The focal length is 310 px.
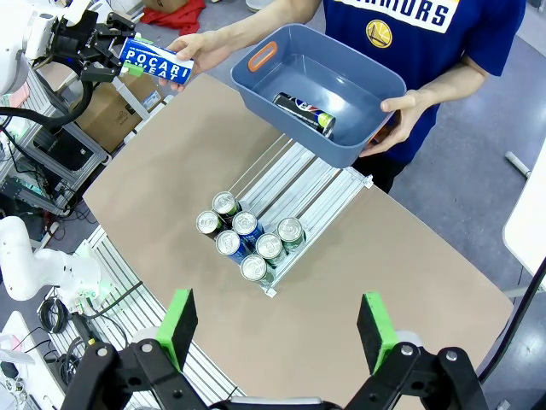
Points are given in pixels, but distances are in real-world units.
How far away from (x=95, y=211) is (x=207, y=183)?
15.47 inches

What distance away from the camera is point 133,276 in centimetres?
91.3

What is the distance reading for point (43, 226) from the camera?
76.21 inches

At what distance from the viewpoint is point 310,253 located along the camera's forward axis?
72.7 cm

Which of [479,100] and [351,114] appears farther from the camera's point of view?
[479,100]

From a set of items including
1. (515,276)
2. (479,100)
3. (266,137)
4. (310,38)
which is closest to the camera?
(310,38)

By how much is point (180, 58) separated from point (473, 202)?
69.16 inches

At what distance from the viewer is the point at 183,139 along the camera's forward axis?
890 millimetres

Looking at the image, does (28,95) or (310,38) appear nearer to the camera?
(310,38)

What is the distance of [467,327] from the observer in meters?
0.607

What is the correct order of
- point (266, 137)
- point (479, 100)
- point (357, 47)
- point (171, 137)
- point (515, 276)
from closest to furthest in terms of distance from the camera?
point (357, 47) → point (266, 137) → point (171, 137) → point (515, 276) → point (479, 100)

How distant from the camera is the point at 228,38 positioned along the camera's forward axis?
1.754 ft

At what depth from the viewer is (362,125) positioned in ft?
1.805

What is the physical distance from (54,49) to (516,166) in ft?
7.444

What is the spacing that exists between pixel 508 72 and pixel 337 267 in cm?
242.6

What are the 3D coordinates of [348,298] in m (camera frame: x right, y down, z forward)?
(0.177, 0.199, 0.680)

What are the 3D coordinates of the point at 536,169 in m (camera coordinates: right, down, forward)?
(0.824, -0.134, 0.694)

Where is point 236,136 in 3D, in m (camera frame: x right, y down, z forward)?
(-0.101, -0.219, 0.862)

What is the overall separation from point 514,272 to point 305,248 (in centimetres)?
156.1

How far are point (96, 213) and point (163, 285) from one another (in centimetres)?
34.2

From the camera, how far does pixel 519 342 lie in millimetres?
1193

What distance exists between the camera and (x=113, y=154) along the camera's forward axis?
205.4 cm

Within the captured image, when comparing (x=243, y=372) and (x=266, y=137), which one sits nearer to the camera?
(x=243, y=372)
